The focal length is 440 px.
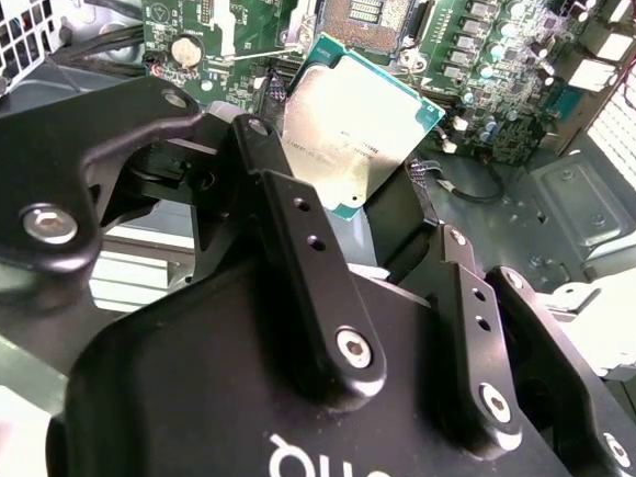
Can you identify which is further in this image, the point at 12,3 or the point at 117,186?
the point at 12,3

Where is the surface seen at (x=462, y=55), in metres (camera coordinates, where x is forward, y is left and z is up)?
(0.294, -0.097, 0.124)

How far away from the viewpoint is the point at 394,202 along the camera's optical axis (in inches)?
5.94

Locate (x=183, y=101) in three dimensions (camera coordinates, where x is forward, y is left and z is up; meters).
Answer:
(0.107, 0.034, 0.034)

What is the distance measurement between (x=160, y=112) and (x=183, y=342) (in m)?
0.06

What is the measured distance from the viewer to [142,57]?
1.043 ft

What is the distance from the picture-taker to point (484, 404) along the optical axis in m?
0.07

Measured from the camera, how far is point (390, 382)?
0.08 meters

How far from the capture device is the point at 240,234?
9.7 centimetres

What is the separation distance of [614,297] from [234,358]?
0.26m

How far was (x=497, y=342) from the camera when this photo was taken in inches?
3.63

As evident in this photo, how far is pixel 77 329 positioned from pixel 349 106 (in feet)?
0.34

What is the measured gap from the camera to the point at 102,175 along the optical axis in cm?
8.4

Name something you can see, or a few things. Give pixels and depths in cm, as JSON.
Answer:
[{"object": "cpu", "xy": [355, 134], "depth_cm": 14.3}]

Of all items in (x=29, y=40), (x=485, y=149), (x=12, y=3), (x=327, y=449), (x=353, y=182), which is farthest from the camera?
(x=485, y=149)

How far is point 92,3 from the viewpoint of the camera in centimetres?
29.1

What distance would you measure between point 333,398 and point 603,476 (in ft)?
0.20

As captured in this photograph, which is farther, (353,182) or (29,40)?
(29,40)
